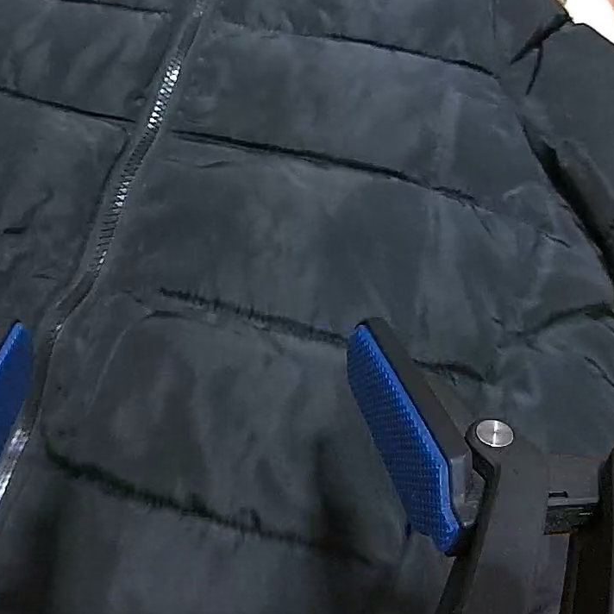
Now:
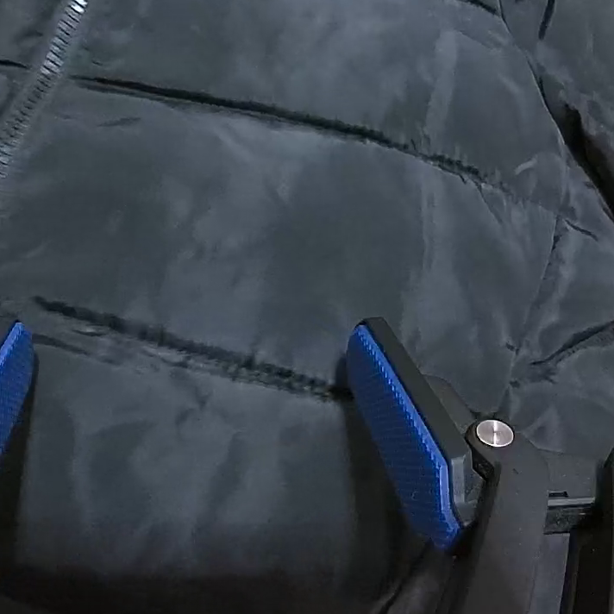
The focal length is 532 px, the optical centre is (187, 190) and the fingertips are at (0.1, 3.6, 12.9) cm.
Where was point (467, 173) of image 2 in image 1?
[465, 199]
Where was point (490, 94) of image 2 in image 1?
[484, 140]
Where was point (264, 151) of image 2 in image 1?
[318, 184]
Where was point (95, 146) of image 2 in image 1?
[196, 181]
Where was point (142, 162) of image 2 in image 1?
[233, 192]
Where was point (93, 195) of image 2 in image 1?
[197, 215]
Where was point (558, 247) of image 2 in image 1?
[537, 252]
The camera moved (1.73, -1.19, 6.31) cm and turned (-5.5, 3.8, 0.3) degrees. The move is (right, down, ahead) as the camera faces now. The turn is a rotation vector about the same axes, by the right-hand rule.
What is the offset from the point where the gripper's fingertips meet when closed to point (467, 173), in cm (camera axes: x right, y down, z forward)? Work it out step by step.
Match in image 1: (465, 199)
Lens distortion: too large to triangulate
Estimated depth ≈ 15.6 cm
Right of the camera ≈ 9.1 cm
Down from the camera ≈ -0.5 cm
From the fingertips = (right, down, depth) - fingertips = (9.1, -0.5, 15.6) - (0.1, 3.6, 12.9) = (9.0, -4.1, 2.7) cm
Would the fingertips close on that exact spot? no
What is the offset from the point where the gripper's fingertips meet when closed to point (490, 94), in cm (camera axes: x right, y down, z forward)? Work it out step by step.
Match in image 1: (484, 140)
Lens distortion: too large to triangulate
Estimated depth ≈ 16.9 cm
Right of the camera ≈ 11.0 cm
Down from the camera ≈ -3.5 cm
From the fingertips = (right, down, depth) - fingertips = (11.0, -3.5, 16.9) - (0.1, 3.6, 12.9) = (10.9, -7.1, 4.0) cm
Would the fingertips close on that exact spot? no
